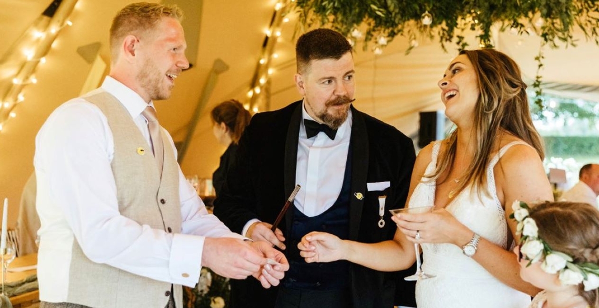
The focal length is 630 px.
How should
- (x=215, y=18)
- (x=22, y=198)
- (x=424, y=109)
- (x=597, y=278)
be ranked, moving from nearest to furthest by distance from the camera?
(x=597, y=278), (x=22, y=198), (x=215, y=18), (x=424, y=109)

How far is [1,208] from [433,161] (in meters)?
2.71

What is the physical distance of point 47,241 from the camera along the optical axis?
78.4 inches

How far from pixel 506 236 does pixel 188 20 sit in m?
4.58

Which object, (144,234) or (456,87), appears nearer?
(144,234)

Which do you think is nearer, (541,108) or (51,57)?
(51,57)

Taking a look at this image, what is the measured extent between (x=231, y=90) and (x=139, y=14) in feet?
16.9

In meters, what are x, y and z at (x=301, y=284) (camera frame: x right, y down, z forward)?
(0.01, 0.55, 2.63)

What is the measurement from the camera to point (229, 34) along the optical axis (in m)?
6.83

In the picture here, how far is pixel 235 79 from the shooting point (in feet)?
24.2

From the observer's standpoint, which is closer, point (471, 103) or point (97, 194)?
point (97, 194)

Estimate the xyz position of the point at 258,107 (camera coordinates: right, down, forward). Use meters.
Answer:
(-0.52, -0.58, 7.89)

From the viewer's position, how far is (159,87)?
2227 mm

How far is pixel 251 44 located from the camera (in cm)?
743

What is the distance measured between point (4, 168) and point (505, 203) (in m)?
3.02

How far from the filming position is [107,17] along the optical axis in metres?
4.53

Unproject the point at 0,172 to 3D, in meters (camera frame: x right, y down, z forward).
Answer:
(-1.81, 0.11, 3.80)

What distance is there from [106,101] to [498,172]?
134 cm

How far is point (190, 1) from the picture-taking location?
19.6 feet

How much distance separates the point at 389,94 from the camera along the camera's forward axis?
8652 millimetres

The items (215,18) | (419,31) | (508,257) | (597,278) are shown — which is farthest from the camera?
(215,18)

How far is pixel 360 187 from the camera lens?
2614mm

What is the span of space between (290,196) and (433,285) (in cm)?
61
